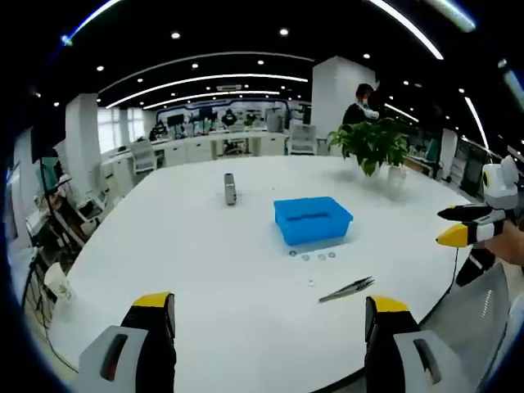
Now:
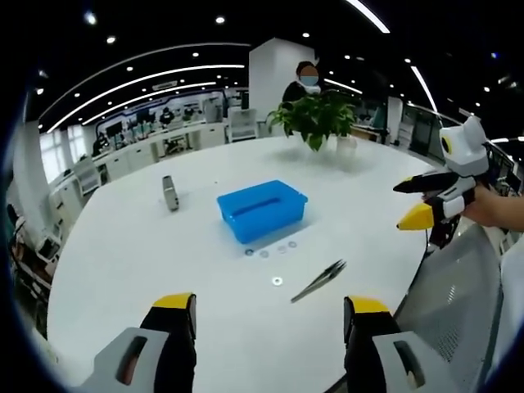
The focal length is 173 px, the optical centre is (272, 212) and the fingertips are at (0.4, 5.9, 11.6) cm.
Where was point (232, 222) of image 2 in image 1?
[283, 225]
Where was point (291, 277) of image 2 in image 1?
[324, 282]
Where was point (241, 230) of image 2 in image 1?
[290, 234]
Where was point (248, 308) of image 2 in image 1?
[280, 299]
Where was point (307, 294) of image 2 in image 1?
[334, 298]
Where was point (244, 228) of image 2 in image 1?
[293, 233]
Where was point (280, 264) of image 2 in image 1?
[317, 269]
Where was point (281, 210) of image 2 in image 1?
[328, 224]
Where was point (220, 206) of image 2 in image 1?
[275, 210]
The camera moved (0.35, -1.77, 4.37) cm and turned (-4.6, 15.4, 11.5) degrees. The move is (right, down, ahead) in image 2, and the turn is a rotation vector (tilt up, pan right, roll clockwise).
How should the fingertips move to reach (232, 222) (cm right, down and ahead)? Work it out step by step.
In image 1: (283, 225)
Lens distortion: small
With the camera's turn undone = (283, 225) rotated by (4.6, -15.4, -11.5) degrees = (237, 213)
Disparity in y = 213 - 222 = -9 px, too small to triangulate
Estimated depth ≈ 30.2 cm
Right of the camera = (x - centre x) · depth / focal length = (232 - 272) · 30.2 / 173 = -7.0 cm
Down from the camera = (y - centre y) · depth / focal length = (222 - 212) · 30.2 / 173 = 1.7 cm
From the fingertips = (right, down, depth) - fingertips = (-7.0, 1.7, 30.2) - (0.4, 5.9, 11.6) = (-7.4, -4.2, 18.6) cm
If I closed now, would that point be between the fingertips? no
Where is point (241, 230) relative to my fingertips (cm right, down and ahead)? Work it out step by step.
In image 1: (290, 234)
Lens distortion: small
With the camera's turn undone = (290, 234) rotated by (4.6, -15.4, -11.5) degrees = (246, 221)
Disparity in y = 221 - 230 = -9 px, too small to triangulate
Estimated depth ≈ 30.1 cm
Right of the camera = (x - centre x) · depth / focal length = (241 - 272) · 30.1 / 173 = -5.4 cm
Down from the camera = (y - centre y) · depth / focal length = (230 - 212) · 30.1 / 173 = 3.1 cm
From the fingertips = (right, down, depth) - fingertips = (-5.4, 3.1, 30.1) - (0.4, 5.9, 11.6) = (-5.8, -2.8, 18.5) cm
If I closed now, would that point be between the fingertips? no
